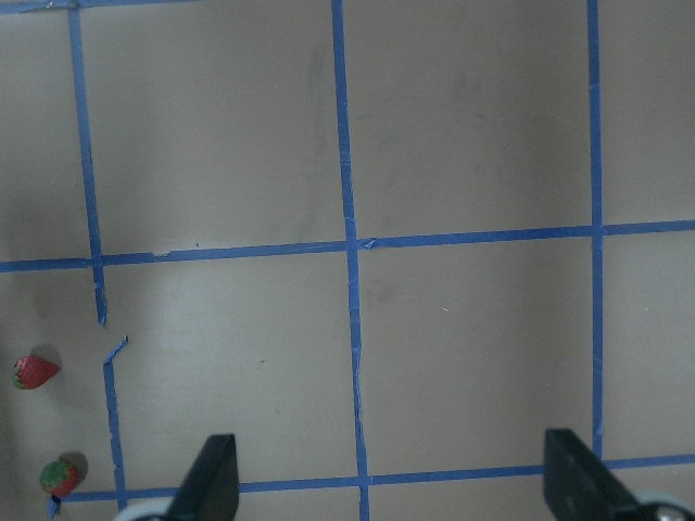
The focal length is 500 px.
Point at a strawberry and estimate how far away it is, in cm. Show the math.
Location: (33, 371)
Edges: (22, 358), (42, 383)
Span in the image = √((42 - 22)² + (383 - 358)²) = 32 px
Actual span ≈ 3.0 cm
Depth = focal length × actual span / span in the image = 500 × 3.0 / 32 = 46.9 cm
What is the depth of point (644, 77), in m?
0.468
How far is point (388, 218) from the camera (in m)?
0.480
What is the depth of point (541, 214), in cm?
48.1
